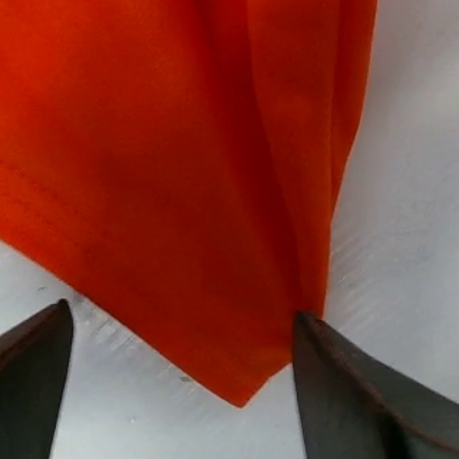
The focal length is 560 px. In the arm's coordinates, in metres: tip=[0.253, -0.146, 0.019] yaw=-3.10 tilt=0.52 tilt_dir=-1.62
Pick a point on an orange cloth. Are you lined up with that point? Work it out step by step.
Orange cloth: pixel (124, 85)
Spot straight below the gripper: (180, 304)
Error right in the image ≈ -0.013 m
Error up in the image ≈ 0.060 m
Image right, in the arm's axes = (cos(yaw), sin(yaw)) = (cos(-3.10), sin(-3.10)) = (-0.999, -0.042)
Image up, in the arm's axes = (-sin(yaw), cos(yaw)) = (0.042, -0.999)
Move = error right * image right + error up * image up = -0.013 * (-0.999, -0.042) + 0.060 * (0.042, -0.999) = (0.016, -0.059) m
Goal = tip + move = (0.253, -0.146) + (0.016, -0.059) = (0.269, -0.205) m
Length of the move = sqrt(0.016^2 + (-0.059)^2) = 0.061 m
Lined up (within 0.02 m)? 0.061 >= 0.02, so no
